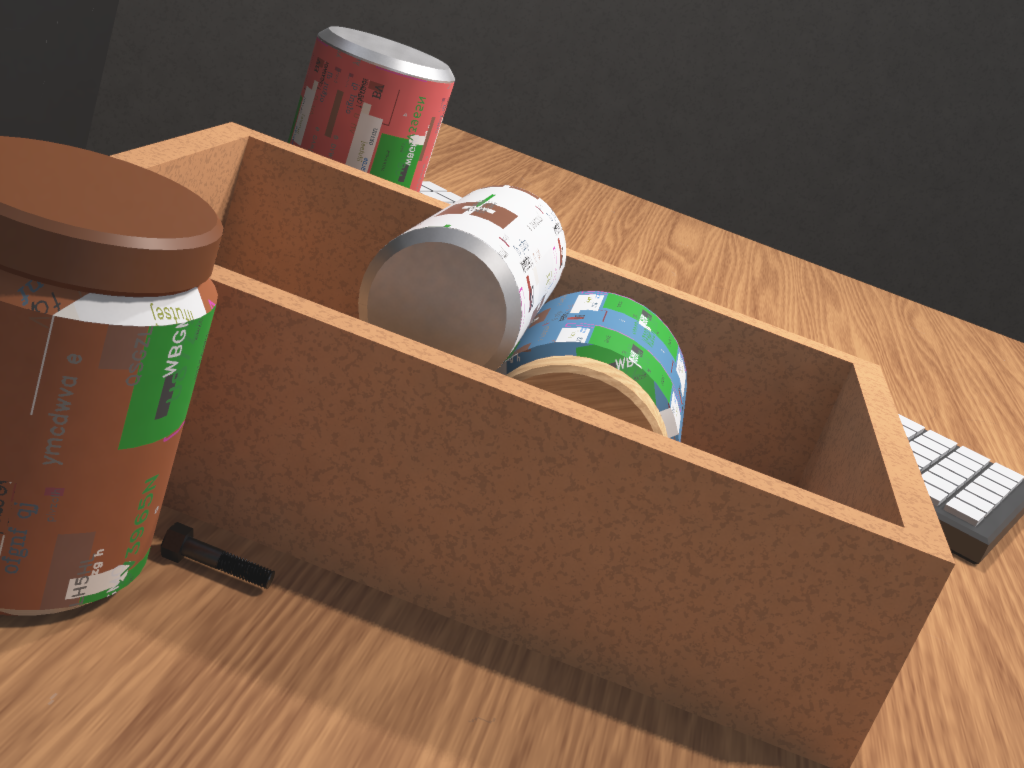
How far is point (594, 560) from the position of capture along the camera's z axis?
15.03 inches

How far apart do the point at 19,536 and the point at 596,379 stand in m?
0.185

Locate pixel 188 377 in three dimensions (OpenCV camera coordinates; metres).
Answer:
(-0.082, -0.002, 0.327)

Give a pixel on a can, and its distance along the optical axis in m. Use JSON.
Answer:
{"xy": [468, 275], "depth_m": 0.404}

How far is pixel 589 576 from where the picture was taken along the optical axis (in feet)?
1.258

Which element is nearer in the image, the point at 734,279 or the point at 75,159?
the point at 75,159

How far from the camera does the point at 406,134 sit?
586mm

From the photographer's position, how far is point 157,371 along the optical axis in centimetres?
31.2

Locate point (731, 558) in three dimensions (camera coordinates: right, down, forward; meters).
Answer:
(0.064, 0.050, 0.375)

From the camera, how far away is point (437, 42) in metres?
3.662

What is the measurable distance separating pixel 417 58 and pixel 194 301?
309 millimetres

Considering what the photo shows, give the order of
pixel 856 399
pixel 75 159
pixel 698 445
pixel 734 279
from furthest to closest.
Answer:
1. pixel 734 279
2. pixel 698 445
3. pixel 856 399
4. pixel 75 159

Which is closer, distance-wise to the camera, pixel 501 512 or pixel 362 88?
pixel 501 512

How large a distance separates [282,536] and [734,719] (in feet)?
0.485

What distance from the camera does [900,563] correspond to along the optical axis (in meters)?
0.367

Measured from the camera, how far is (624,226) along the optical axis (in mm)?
1030

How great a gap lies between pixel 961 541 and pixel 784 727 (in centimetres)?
23.9

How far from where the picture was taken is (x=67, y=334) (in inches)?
11.54
